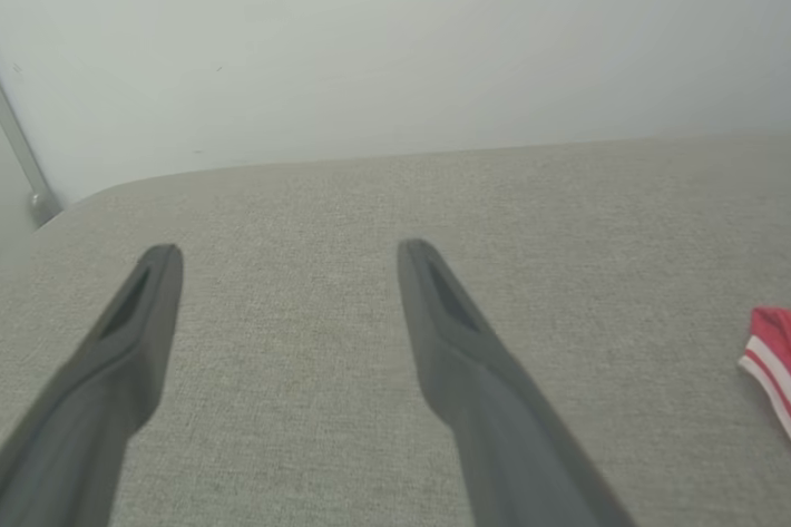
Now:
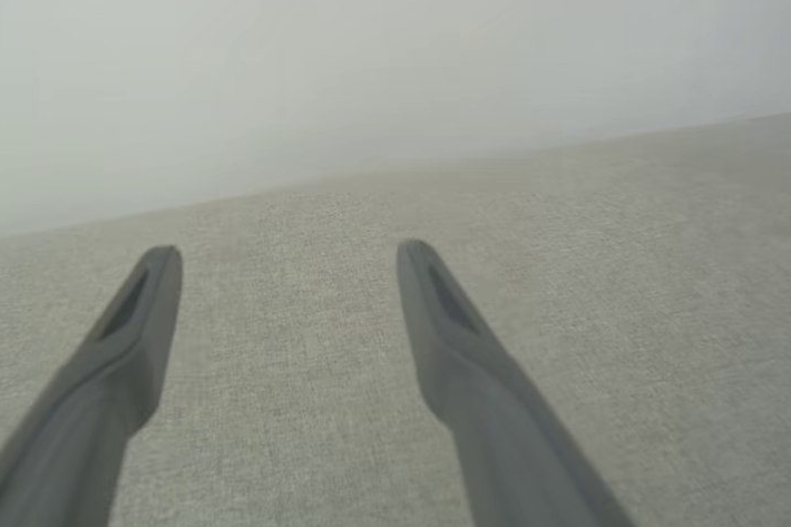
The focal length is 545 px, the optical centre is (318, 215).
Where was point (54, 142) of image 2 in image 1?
[334, 89]
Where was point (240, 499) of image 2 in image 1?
[574, 347]
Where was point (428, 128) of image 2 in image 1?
[694, 102]
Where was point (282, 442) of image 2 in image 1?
[603, 318]
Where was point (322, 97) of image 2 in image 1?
[587, 63]
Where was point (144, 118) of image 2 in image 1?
[414, 73]
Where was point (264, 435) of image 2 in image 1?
[587, 310]
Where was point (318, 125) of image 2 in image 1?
[577, 90]
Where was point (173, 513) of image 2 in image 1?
[520, 347]
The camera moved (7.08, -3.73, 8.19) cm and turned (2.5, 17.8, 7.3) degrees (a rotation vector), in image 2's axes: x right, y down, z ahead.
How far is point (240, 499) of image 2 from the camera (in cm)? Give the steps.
Match in image 1: (574, 347)
Lens distortion: small
Corrected for the turn = (574, 347) rotated by (-2.5, -17.8, -7.3) degrees = (405, 338)
Shift in x = 405 − 240 = 165 px
Pixels from centre = 405 − 318 = 87 px
Depth = (focal length × move right − pixels from centre × move ahead) ÷ shift = (545 × 7.08 − 87 × 8.19) ÷ 165 = (3858.6 − 712.53) ÷ 165 = 3146.07 ÷ 165 = 19.1 cm
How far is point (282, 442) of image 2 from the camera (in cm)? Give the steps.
Match in image 1: (603, 318)
Lens distortion: small
Corrected for the turn = (603, 318) rotated by (-2.5, -17.8, -7.3) degrees = (425, 307)
Shift in x = 425 − 282 = 143 px
Pixels from centre = 425 − 318 = 107 px
Depth = (focal length × move right − pixels from centre × move ahead) ÷ shift = (545 × 7.08 − 107 × 8.19) ÷ 143 = (3858.6 − 876.33) ÷ 143 = 2982.27 ÷ 143 = 20.9 cm
